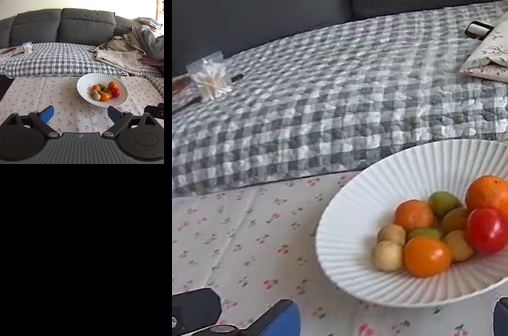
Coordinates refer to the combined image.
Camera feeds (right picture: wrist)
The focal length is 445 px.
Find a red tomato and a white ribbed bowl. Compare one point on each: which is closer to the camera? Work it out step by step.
Red tomato: at (488, 230), depth ≈ 33.8 cm
White ribbed bowl: at (360, 205), depth ≈ 43.4 cm
Compare the depths: 33.8 < 43.4
Closer: red tomato
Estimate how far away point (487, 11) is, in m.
0.802
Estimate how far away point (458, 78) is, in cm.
54.6
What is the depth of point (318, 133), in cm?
55.5
